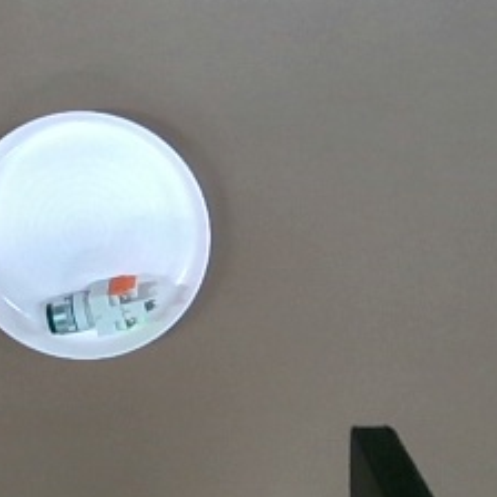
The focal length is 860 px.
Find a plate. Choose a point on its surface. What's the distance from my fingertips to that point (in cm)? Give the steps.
Where the fingertips would meet: at (97, 442), depth ≈ 16.4 cm
Plate: at (83, 198), depth ≈ 63.0 cm
Forward = object depth - fingertip depth = 63.0 - 16.4 = 46.6 cm
Right of the fingertips ≈ -4.1 cm
Down from the fingertips ≈ -1.0 cm
Total distance = sqrt(forward^2 + right^2 + down^2) = sqrt(46.6^2 + (-4.1)^2 + (-1.0)^2) = 46.8 cm
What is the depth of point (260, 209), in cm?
63.3
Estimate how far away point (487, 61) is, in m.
0.614
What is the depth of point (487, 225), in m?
0.630
